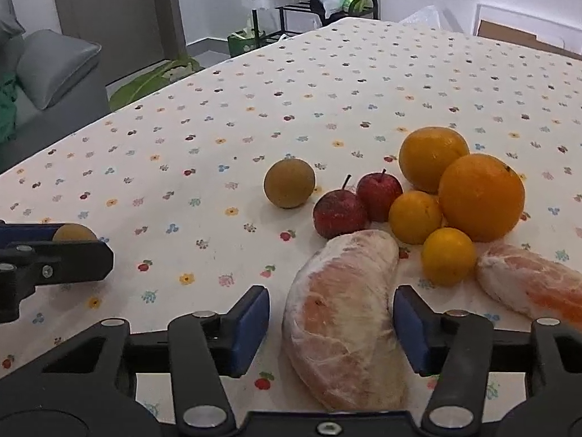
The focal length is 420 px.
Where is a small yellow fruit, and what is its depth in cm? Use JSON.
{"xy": [450, 254], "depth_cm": 17.0}
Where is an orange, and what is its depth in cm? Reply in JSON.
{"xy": [481, 192], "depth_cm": 18.0}
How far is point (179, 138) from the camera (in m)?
0.292
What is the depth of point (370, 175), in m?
0.212
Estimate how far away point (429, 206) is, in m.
0.190
